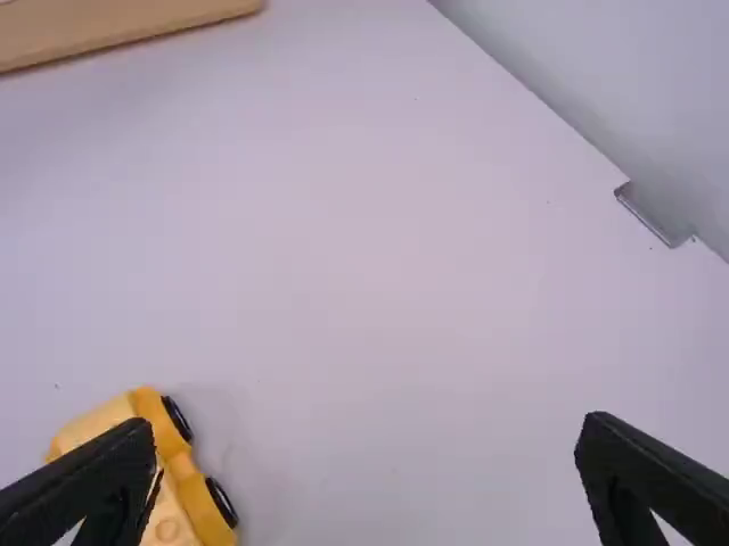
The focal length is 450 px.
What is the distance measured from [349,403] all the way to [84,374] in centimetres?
14.9

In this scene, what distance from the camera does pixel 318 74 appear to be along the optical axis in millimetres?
395

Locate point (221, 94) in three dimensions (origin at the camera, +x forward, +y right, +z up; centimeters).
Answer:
(36.7, -11.9, 15.2)

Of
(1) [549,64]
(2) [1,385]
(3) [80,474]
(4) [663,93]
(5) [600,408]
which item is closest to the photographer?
(3) [80,474]

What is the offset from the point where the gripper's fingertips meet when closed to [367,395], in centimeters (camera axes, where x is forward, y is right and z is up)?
(16.6, 0.0, -3.4)

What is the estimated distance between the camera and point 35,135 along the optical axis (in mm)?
325

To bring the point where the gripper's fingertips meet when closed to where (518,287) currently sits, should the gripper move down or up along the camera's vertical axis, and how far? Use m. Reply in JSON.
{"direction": "up", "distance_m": 0.029}

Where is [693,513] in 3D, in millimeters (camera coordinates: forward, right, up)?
(63, 47, -34)

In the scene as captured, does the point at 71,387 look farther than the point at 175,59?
No

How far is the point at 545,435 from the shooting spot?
0.860 ft

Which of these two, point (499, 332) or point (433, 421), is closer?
point (433, 421)

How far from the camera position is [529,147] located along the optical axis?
384 millimetres

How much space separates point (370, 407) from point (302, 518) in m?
0.067

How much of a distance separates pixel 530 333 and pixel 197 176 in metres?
0.257

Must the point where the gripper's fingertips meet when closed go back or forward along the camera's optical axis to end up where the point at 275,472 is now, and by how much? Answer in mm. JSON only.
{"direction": "forward", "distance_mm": 140}

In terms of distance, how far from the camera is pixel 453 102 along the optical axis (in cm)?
40.0

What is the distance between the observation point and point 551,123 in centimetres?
40.5

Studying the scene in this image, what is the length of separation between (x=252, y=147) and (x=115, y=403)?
21.1cm

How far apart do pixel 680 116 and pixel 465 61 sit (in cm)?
19.3

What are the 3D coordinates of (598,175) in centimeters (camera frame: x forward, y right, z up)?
(37.8, 19.8, 8.8)

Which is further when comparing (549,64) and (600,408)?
(549,64)

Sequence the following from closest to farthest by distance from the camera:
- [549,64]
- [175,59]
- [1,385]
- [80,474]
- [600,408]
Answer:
[80,474], [1,385], [600,408], [175,59], [549,64]

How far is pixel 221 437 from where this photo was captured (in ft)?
0.788

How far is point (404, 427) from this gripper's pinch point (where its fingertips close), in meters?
0.169

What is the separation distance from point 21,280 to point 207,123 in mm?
171

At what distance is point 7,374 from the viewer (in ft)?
0.796

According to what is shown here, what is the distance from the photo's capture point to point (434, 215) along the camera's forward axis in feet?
1.091
